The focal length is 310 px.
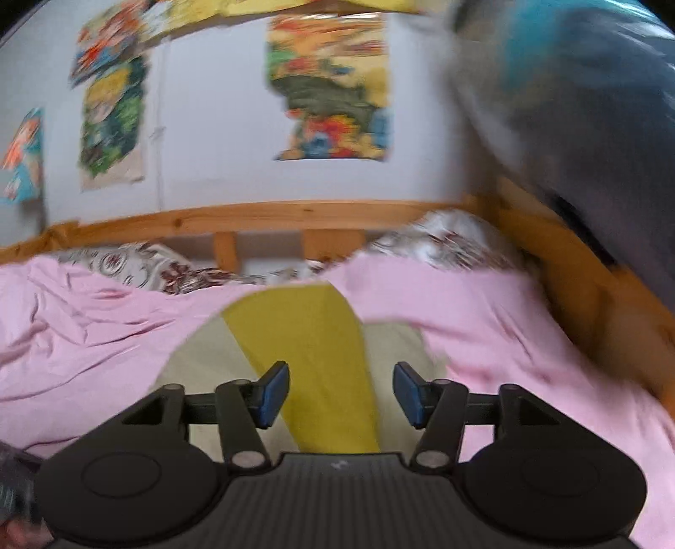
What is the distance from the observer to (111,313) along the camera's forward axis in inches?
17.62

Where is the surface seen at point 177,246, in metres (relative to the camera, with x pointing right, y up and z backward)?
(-0.355, 0.101, -0.606)

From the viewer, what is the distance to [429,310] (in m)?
0.341

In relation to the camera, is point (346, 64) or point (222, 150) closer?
point (346, 64)

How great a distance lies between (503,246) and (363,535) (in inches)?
17.37

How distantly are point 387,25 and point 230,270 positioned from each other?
0.628m

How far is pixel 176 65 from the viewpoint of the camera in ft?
1.681

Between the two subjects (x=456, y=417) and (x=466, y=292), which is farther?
(x=466, y=292)

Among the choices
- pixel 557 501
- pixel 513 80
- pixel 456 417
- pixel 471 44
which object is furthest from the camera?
pixel 471 44

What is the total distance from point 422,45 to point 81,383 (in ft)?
2.824

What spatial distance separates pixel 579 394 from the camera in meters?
0.194

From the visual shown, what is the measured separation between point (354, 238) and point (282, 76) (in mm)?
383

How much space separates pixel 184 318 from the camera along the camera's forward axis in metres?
0.434

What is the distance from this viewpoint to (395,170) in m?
0.596

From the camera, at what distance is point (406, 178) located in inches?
23.66

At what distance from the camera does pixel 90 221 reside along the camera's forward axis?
63.1 centimetres

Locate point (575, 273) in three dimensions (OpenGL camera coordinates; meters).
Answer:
(0.278, 0.024, -0.297)

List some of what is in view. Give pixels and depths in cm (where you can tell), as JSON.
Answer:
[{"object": "wooden bed rail", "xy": [261, 218], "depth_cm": 56.7}, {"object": "yellow panel", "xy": [312, 338]}]
